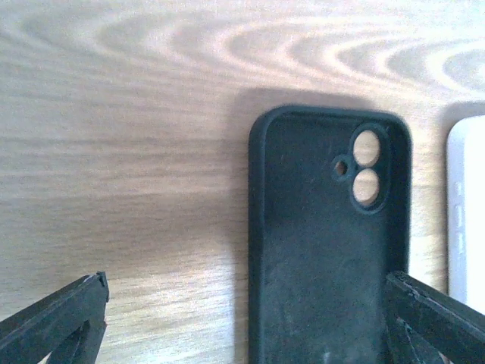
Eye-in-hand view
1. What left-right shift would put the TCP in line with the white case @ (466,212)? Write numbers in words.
Right: one hundred fifteen millimetres.
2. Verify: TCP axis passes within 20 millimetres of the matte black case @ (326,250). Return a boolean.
False
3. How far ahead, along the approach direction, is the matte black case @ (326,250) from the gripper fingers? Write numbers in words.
Thirty-five millimetres.
